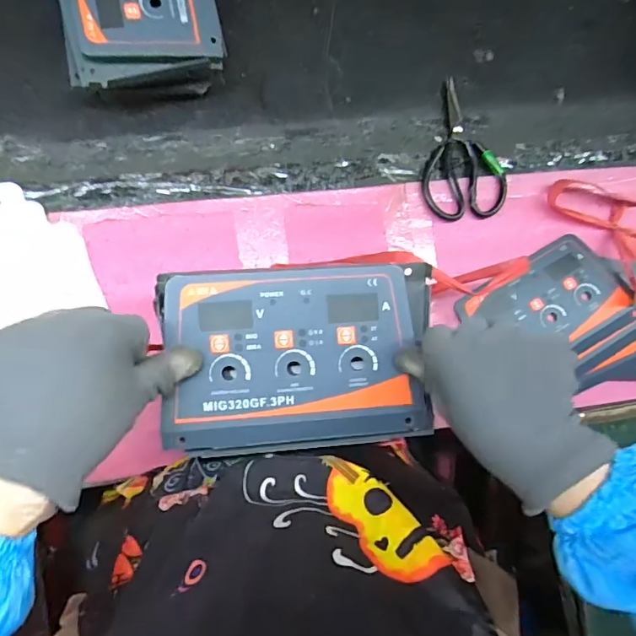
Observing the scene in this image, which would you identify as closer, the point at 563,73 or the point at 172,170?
the point at 172,170

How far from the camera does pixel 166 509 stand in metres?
0.358

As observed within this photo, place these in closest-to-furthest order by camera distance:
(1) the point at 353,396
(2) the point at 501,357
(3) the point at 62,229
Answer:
(2) the point at 501,357 < (1) the point at 353,396 < (3) the point at 62,229

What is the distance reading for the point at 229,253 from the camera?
55.6 centimetres

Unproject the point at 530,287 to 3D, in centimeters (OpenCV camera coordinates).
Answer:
(24.8, -3.6, 58.9)

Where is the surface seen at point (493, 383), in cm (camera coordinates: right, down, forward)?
(11.1, 4.1, 31.7)

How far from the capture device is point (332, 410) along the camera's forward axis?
0.377 meters

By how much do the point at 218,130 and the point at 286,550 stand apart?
0.454 metres

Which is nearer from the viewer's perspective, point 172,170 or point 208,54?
point 208,54

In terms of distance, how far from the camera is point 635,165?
639 millimetres

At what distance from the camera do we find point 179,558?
30.3 centimetres

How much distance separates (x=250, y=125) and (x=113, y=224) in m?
0.188

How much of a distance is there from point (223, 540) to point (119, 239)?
1.153 ft

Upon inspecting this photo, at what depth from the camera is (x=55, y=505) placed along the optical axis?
266 mm

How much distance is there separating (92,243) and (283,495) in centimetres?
35.1

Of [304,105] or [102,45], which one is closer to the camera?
[102,45]

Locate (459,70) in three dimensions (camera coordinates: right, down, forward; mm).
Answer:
(170, -298, 607)

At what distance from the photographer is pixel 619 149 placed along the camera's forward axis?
0.639m

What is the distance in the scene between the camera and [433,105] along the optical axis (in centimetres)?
59.8

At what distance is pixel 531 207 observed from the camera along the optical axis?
59.7cm

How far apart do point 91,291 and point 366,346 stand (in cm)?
32.5

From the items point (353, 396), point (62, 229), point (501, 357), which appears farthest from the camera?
point (62, 229)

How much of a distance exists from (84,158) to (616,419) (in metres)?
0.685
